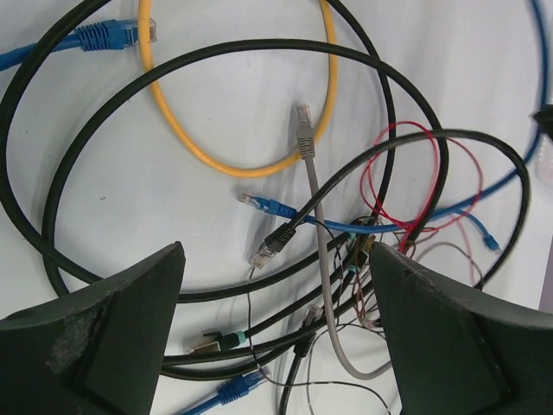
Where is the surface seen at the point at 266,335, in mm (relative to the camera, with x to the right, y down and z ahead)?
(-11, 104, 279)

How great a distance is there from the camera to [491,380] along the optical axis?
6.5 centimetres

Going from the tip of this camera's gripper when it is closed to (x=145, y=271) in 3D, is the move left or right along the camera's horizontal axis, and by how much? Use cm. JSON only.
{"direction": "left", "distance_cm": 4.1}

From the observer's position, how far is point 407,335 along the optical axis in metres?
0.11

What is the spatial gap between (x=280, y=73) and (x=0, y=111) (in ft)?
0.57

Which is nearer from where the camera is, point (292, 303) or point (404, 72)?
point (292, 303)

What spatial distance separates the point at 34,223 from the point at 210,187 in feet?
0.34

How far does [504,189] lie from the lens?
0.50m

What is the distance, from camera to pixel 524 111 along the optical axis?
50.9cm

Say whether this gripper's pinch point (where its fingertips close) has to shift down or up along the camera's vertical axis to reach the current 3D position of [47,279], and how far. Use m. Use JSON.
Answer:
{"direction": "down", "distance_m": 0.021}

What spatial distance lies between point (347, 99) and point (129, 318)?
262mm

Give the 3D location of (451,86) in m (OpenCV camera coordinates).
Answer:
(0.200, -0.143, 0.390)

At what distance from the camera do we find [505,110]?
1.553ft

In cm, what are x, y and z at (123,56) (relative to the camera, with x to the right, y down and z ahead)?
(-9.0, -8.8, 19.2)

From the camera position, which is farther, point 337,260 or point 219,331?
point 337,260

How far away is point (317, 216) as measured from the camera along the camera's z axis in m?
0.26

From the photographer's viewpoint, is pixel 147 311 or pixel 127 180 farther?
pixel 127 180

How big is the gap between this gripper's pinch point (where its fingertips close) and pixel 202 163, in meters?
0.11

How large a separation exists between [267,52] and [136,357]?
22.0 centimetres

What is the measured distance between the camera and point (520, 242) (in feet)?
1.84

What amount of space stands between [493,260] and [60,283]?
0.55m

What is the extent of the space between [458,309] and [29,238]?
7.27 inches

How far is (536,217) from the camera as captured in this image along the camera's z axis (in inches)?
23.10

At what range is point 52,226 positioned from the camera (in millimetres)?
178

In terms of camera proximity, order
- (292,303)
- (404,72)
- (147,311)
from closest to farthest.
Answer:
(147,311) → (292,303) → (404,72)

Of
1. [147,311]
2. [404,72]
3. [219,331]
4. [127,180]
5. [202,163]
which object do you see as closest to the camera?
[147,311]

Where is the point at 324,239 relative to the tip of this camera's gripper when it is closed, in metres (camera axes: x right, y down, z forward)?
(0.037, 0.005, 0.112)
